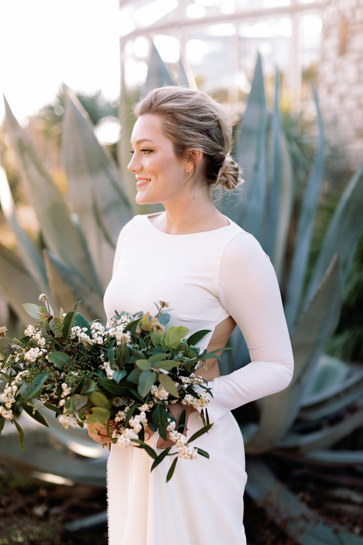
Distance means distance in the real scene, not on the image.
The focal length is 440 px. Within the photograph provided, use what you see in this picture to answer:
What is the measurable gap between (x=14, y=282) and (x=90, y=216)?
46 cm

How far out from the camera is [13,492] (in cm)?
244

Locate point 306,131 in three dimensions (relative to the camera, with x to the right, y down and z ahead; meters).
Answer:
(1.78, -2.00, 6.20)

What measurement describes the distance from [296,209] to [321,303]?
306 centimetres

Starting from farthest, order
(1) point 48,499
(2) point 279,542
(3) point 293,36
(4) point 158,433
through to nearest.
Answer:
(3) point 293,36 > (1) point 48,499 > (2) point 279,542 > (4) point 158,433

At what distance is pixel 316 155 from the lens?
2.54 m

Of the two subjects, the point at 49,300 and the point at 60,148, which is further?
the point at 60,148

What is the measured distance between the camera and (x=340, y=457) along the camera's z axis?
224cm

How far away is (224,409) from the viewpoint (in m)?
1.16

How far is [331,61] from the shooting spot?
5.77m

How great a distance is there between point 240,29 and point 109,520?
11.2 m

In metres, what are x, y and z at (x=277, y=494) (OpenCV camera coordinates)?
(0.48, 1.10, 2.16)

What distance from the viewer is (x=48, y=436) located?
3.09 metres

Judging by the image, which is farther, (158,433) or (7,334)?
(7,334)

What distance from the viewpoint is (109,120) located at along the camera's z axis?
12.2 meters

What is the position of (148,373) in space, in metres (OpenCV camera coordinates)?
(-0.07, 0.20, 0.87)

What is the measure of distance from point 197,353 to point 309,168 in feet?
17.0

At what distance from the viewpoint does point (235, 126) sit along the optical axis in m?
3.18

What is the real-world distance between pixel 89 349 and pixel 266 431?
4.23 ft

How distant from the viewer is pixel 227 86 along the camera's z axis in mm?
10172

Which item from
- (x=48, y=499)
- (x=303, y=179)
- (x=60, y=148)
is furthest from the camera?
(x=60, y=148)

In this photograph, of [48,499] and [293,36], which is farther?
[293,36]

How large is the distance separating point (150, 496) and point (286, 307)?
1507mm
